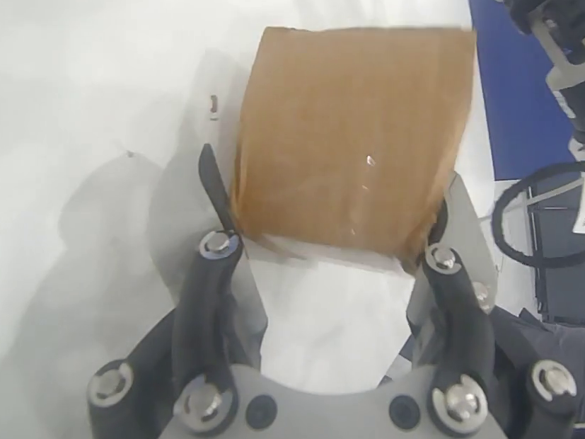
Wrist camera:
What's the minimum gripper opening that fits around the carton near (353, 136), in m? The carton near (353, 136): about 0.073 m.
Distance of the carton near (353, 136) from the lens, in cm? About 10.9 cm.
